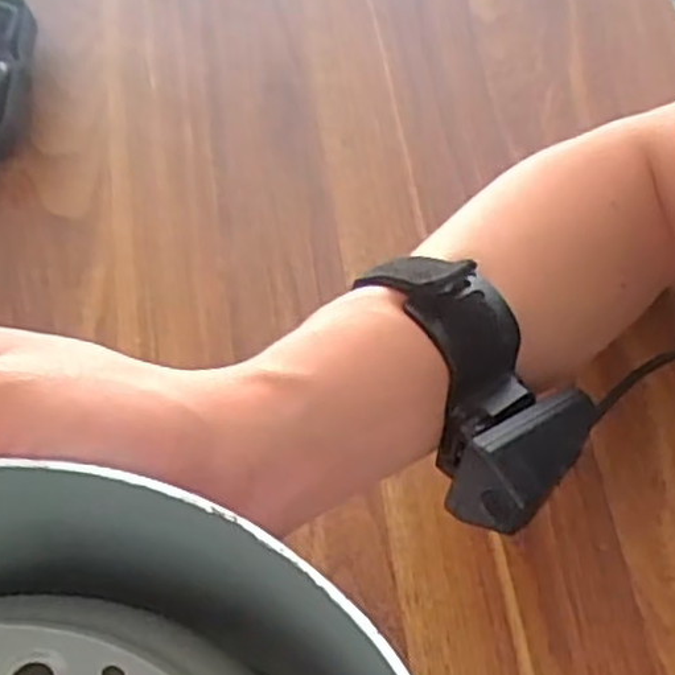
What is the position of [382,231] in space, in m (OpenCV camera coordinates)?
(0.028, -0.056, 0.502)

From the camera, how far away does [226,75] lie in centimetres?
59.1

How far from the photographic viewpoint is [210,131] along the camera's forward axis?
1.875 feet

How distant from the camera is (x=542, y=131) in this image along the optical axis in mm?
521

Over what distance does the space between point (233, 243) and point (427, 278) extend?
22.1 cm

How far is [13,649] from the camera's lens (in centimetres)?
22.6

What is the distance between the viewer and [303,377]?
273 mm

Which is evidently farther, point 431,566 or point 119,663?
point 431,566

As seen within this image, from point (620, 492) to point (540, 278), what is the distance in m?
0.118

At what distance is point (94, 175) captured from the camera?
0.557 metres

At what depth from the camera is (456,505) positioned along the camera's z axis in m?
0.305

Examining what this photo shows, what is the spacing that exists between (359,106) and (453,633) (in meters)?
0.317

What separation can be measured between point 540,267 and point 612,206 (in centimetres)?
4.4

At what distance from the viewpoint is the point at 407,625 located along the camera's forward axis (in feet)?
1.234

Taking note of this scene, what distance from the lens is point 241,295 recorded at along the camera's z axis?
1.607 feet

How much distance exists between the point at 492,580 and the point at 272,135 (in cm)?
30.4

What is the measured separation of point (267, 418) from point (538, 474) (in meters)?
0.101

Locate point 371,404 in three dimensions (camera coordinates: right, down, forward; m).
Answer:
(0.012, 0.023, 0.287)

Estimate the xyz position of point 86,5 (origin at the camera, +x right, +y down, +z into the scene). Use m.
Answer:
(-0.150, -0.203, 0.634)
